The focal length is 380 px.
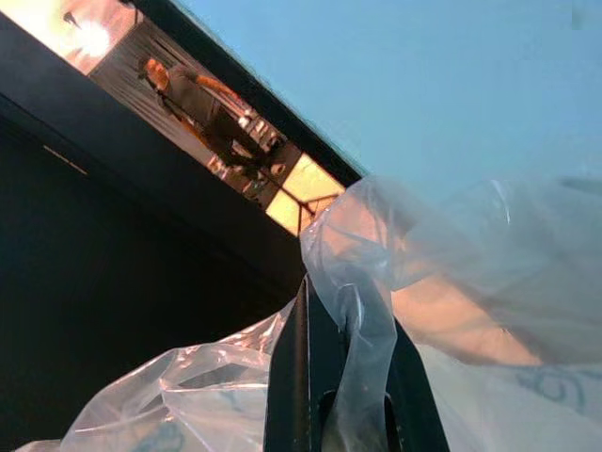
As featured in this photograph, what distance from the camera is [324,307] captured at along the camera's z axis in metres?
0.082

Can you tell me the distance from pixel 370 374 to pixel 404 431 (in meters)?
0.011

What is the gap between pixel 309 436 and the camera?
61 millimetres

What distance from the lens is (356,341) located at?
0.076m

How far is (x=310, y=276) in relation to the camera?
0.304ft

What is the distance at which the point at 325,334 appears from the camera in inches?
2.97

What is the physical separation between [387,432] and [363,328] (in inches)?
0.75

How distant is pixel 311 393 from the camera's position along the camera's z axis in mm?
67

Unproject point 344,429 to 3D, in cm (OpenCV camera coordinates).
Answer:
(0.8, 3.7, 6.7)

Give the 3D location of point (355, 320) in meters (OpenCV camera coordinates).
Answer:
(0.011, 0.021, 0.080)

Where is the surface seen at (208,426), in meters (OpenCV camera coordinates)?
(-0.029, 0.064, 0.118)

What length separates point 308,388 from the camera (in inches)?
2.65

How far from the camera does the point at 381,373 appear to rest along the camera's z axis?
0.238 ft

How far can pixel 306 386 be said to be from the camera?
0.067m

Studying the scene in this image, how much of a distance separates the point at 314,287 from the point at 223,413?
0.196 feet

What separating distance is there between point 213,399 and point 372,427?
0.068 m
